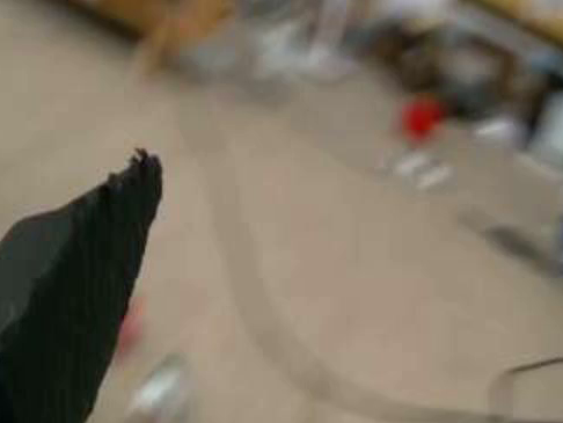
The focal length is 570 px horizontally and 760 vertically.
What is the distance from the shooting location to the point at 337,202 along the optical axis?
169.6 centimetres

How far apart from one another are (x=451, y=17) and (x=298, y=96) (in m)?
1.785

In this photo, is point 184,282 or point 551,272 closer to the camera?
point 184,282

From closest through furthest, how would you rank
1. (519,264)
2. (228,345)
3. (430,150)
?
(228,345) → (519,264) → (430,150)

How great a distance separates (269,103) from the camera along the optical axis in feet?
7.464

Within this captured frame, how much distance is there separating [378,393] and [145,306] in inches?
16.65

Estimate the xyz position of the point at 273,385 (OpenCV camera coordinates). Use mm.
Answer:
(-8, 212, 940)

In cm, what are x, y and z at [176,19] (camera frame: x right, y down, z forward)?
(-34.7, -49.2, 195.1)

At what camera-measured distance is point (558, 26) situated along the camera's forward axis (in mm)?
3522

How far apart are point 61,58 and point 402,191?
1172 millimetres

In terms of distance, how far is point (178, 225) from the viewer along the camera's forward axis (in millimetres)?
1251

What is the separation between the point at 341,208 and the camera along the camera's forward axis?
65.91 inches

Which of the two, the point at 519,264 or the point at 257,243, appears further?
the point at 519,264

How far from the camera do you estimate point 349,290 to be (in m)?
1.287

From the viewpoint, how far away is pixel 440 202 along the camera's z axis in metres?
2.082

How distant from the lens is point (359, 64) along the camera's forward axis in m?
3.955

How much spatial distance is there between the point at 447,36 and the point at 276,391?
130.90 inches

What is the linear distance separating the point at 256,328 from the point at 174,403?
0.807 ft

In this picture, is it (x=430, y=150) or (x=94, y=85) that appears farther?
(x=430, y=150)

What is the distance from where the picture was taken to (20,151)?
1.264m

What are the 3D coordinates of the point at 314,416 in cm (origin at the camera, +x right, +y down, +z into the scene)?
(5.7, 24.5, 91.3)

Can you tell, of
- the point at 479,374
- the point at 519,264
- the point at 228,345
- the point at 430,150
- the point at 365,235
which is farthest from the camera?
the point at 430,150

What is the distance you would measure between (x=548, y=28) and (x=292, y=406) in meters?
3.481
